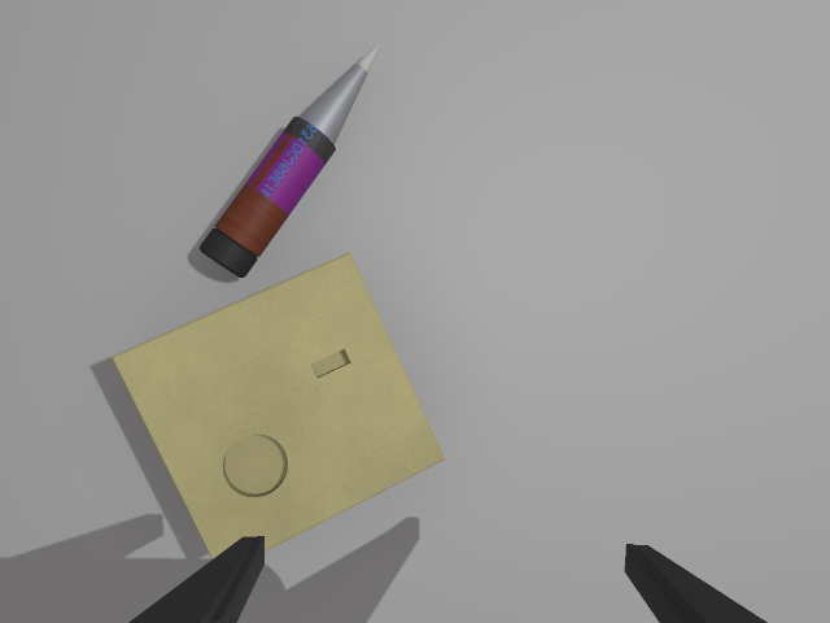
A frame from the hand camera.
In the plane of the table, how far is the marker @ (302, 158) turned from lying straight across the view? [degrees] 55
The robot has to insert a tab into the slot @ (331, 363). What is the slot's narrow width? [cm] 0.5
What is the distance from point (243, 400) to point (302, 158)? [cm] 8.1
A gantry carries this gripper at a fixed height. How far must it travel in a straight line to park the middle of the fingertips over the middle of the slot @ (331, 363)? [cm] 4.6
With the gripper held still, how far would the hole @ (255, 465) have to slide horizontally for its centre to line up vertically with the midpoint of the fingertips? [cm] 4.9
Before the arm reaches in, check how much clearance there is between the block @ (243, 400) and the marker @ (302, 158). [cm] 0.8
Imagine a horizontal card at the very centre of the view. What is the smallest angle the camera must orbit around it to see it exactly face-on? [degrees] 9
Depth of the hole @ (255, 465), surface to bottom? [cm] 0.3
